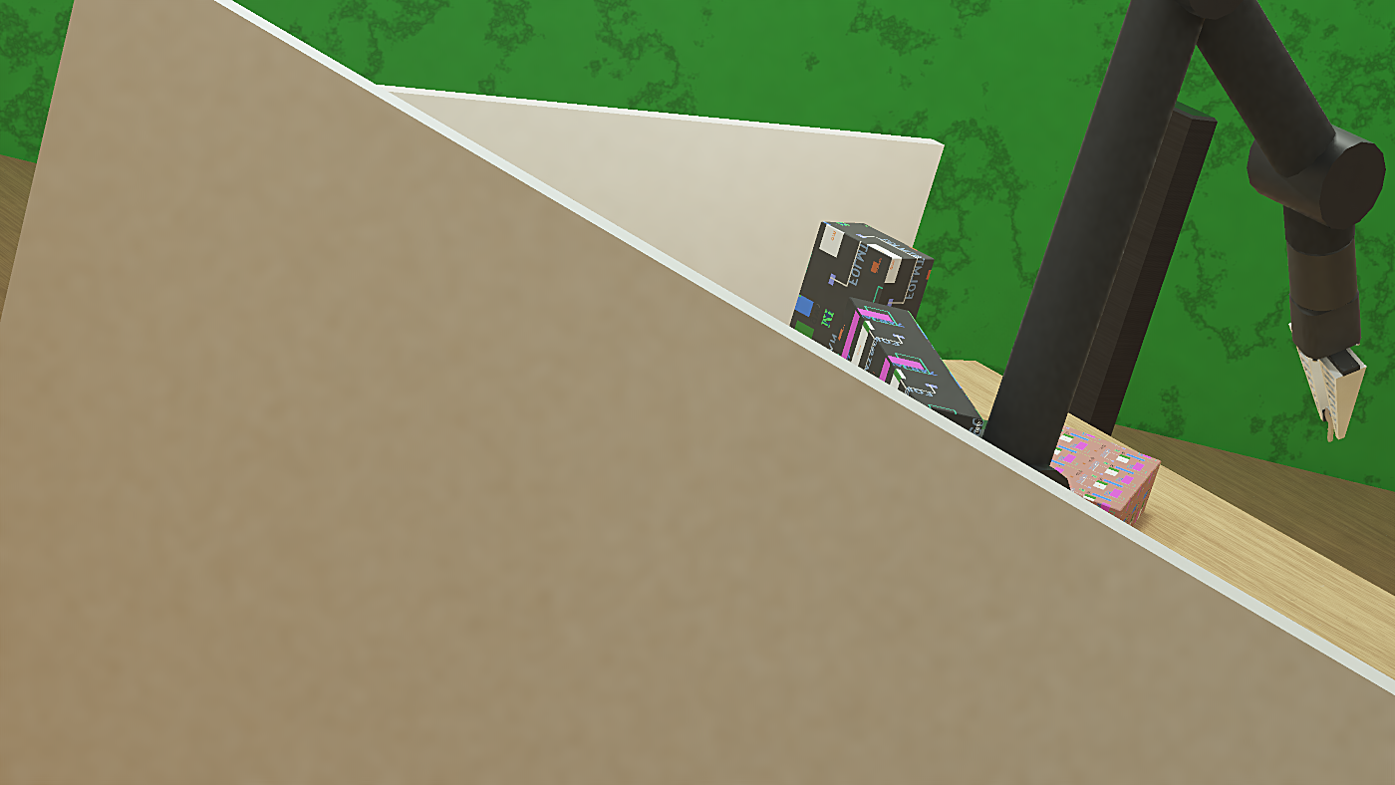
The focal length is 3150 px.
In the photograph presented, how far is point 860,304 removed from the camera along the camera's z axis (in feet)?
9.096

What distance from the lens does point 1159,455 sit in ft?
19.820

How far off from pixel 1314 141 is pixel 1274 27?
3407mm

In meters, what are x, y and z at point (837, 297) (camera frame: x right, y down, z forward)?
(0.139, -0.094, 3.128)

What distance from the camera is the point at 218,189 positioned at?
2442 millimetres

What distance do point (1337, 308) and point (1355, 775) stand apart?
1.139 metres

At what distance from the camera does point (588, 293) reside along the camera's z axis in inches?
83.52

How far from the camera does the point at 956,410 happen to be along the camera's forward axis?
8.302 feet

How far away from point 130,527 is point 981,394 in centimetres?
114.3

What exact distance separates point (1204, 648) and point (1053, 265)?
2.830ft

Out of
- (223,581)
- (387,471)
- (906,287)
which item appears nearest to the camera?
(387,471)

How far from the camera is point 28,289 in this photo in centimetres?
264.5

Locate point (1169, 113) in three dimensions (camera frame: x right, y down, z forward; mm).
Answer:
(379, -225, 2536)

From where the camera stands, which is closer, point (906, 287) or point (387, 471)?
point (387, 471)

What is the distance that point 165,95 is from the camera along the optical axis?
2.497 meters

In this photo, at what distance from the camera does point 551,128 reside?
3.174m

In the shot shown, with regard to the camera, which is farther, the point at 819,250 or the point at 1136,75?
the point at 819,250

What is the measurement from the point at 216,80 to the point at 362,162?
0.202 m

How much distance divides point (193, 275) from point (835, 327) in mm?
851

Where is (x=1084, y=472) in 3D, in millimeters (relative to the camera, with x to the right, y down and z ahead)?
(367, 76, 2994)

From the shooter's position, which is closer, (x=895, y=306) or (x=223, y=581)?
(x=223, y=581)

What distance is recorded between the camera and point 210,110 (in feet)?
8.041

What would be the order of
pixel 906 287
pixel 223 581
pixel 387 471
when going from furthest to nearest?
pixel 906 287 → pixel 223 581 → pixel 387 471
